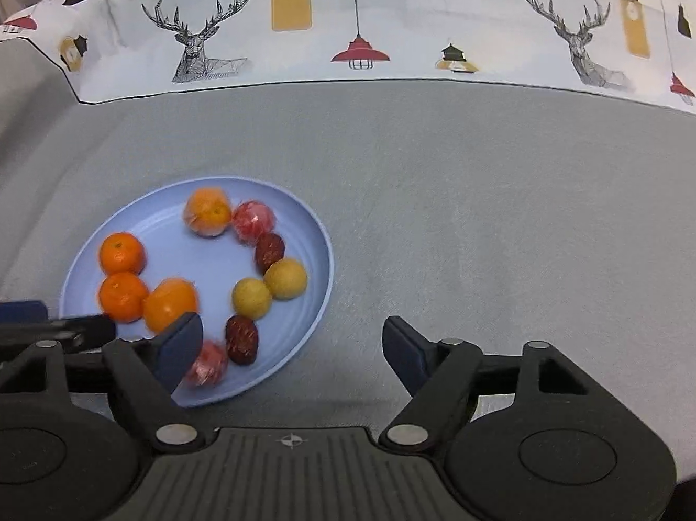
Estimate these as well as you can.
With columns numbered from the right edge, is the column shift that would bring the orange at x=175, y=295 to the centre positive or negative? negative
Dragging the orange at x=175, y=295 to the right in the image: toward the centre or away from the centre? toward the centre
